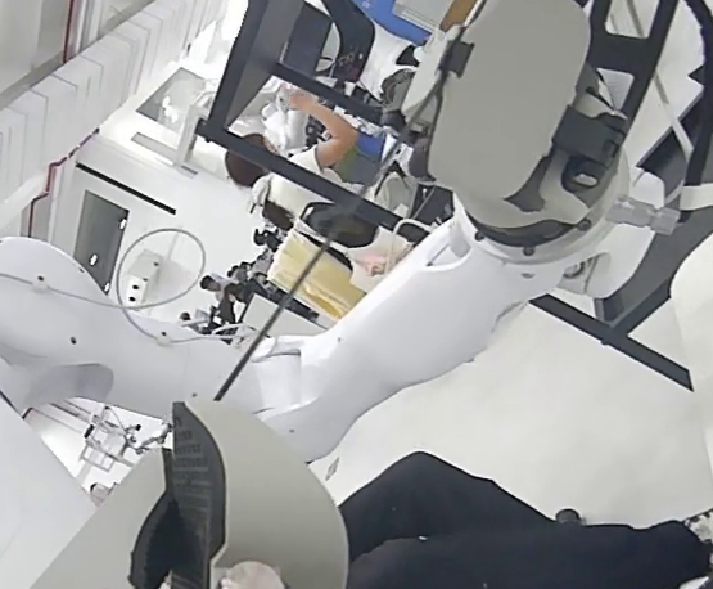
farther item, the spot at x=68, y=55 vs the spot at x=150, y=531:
the spot at x=68, y=55
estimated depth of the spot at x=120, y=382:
0.470 metres
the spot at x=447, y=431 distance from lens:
2.298 metres
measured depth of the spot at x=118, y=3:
4.637 metres
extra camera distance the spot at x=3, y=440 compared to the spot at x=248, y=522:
0.231 metres
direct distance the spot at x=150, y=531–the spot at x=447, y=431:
2.278 metres
